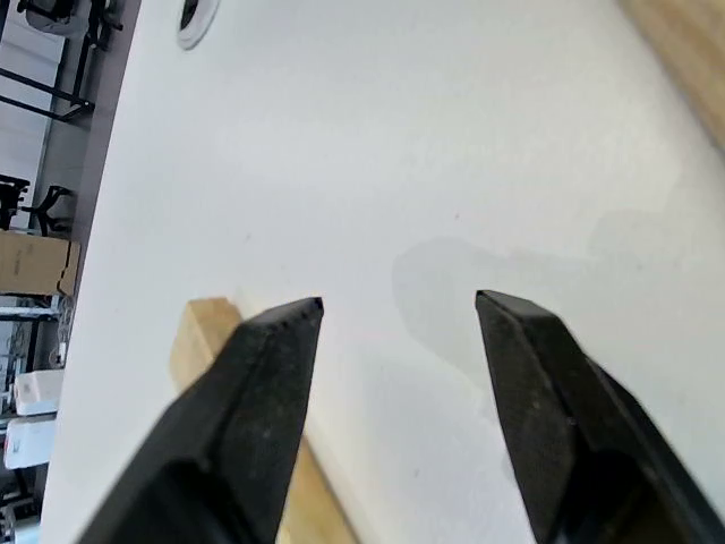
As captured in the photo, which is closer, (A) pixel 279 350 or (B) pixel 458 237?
(A) pixel 279 350

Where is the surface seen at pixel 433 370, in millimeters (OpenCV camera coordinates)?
(18, 28, 120)

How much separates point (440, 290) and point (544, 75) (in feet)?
0.250

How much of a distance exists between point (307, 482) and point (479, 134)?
0.152 metres

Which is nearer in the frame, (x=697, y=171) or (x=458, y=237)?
(x=697, y=171)

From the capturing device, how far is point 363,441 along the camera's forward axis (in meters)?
0.134

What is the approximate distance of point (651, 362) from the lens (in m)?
0.082

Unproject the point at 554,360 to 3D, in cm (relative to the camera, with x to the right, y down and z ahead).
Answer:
(3.1, 1.3, 6.3)

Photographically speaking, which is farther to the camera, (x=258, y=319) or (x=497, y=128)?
(x=497, y=128)

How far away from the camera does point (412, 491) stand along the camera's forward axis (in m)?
0.121

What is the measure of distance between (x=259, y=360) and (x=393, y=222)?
0.089 metres

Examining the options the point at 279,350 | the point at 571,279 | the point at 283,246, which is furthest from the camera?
the point at 283,246

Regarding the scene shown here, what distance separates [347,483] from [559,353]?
10.8 centimetres

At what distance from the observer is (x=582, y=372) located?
61mm

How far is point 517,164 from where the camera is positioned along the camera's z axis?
0.112 metres

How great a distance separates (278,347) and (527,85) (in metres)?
0.113

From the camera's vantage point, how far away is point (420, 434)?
0.395ft

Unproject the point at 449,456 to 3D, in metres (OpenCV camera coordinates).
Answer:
(0.022, 0.055, 0.114)

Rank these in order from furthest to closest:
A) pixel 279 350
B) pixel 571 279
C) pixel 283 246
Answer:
pixel 283 246, pixel 571 279, pixel 279 350

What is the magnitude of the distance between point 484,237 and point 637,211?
41mm

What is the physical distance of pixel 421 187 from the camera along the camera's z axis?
132mm

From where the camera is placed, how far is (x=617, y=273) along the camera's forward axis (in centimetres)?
9.0

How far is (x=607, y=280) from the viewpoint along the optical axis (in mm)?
93
